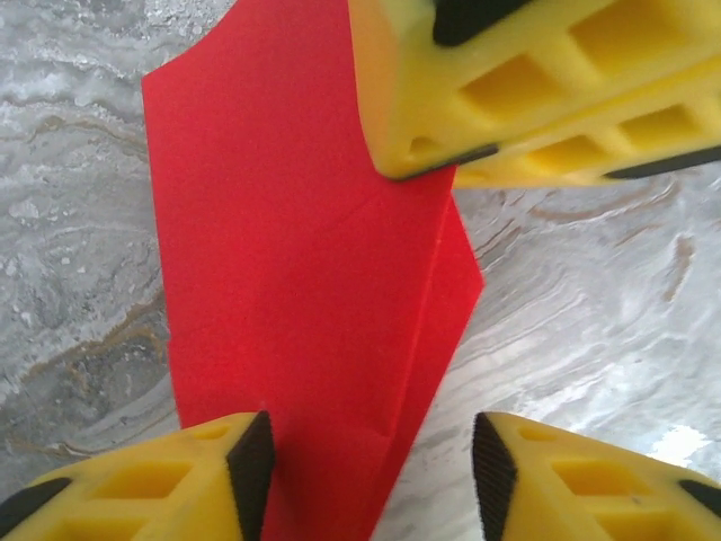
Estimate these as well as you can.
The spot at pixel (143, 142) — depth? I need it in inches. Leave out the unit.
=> 6.3
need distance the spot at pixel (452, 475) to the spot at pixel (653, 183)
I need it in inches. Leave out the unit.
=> 4.7
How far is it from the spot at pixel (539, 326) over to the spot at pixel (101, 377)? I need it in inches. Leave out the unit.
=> 5.4
